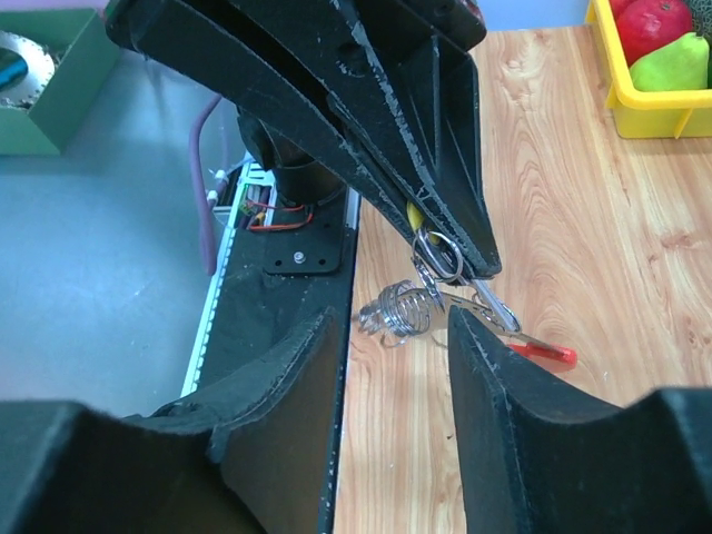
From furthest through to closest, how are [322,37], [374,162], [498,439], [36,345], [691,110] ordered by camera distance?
[36,345] → [691,110] → [374,162] → [322,37] → [498,439]

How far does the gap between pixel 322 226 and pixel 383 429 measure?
0.193 metres

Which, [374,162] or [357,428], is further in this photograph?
[357,428]

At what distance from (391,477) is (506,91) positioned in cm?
41.7

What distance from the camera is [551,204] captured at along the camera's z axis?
0.434 m

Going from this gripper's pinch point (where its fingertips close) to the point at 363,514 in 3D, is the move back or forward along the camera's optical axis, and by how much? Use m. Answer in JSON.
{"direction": "forward", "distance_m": 0.178}

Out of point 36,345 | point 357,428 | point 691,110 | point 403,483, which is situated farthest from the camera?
point 36,345

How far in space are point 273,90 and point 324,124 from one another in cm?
1.7

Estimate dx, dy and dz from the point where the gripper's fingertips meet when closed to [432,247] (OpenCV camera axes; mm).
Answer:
(19, -24, 5)

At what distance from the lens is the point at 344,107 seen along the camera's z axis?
0.135 m

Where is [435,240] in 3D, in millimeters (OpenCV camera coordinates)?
(26, -8, 154)

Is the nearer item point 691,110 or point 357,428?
point 357,428

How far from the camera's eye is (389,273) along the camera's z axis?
42.4 centimetres

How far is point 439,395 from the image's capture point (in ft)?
1.181

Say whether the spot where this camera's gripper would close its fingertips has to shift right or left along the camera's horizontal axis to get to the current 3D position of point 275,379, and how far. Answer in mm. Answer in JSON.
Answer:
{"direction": "left", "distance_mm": 21}

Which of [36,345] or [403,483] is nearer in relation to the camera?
[403,483]

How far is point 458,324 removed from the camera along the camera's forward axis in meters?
0.127

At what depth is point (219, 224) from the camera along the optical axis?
1.585ft

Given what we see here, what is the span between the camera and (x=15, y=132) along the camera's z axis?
55.1 centimetres

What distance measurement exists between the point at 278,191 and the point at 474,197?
1.074ft

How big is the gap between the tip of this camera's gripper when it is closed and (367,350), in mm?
245

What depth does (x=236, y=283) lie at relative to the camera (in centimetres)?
44.0

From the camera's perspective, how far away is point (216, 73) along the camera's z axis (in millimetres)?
132

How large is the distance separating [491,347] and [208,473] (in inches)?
2.78

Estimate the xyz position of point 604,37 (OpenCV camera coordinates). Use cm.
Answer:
(25.0, -23.1, 45.7)

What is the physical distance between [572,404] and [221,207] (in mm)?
460

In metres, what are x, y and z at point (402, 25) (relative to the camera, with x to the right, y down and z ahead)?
(0.014, -0.075, 0.146)
